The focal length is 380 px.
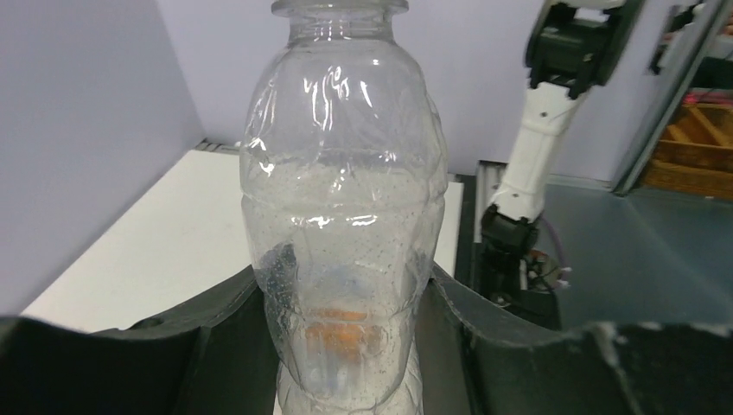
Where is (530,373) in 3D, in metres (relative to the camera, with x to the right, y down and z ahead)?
(0.021, 0.020, 0.047)

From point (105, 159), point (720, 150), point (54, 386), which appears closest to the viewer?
point (54, 386)

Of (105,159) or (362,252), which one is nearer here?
(362,252)

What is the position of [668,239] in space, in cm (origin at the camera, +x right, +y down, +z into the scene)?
(57.7, 5.1, 70.0)

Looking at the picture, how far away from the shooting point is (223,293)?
0.310 feet

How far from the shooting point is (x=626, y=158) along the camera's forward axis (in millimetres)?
755

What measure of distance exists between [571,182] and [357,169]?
34.79 inches

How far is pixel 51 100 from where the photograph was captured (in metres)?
0.630

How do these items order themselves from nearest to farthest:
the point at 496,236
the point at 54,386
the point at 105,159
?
1. the point at 54,386
2. the point at 496,236
3. the point at 105,159

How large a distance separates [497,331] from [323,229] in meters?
0.039

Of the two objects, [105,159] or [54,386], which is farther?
[105,159]

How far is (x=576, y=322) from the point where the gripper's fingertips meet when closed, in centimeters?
56.9

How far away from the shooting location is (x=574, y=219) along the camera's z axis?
74.6 centimetres

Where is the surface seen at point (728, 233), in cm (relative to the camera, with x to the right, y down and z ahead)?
(69.6, 4.0, 70.8)

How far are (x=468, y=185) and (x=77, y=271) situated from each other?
80.5cm

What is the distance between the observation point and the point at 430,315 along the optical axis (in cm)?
9.6

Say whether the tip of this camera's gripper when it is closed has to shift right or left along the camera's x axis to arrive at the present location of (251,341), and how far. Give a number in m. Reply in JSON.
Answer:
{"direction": "left", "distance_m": 0.022}

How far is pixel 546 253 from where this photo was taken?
681 millimetres

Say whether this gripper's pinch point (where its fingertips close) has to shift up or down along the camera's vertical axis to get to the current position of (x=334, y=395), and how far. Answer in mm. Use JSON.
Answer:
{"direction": "down", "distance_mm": 28}

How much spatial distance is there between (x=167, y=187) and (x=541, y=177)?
0.789 meters

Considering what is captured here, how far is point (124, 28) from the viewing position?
2.443 feet

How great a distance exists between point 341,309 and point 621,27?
0.442 m

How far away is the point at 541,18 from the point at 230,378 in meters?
0.473

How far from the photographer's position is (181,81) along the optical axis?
92.3 cm

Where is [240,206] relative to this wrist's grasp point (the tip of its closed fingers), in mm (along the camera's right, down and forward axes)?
(-263, -30, 661)

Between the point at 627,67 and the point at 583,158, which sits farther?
the point at 583,158

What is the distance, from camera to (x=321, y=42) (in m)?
0.078
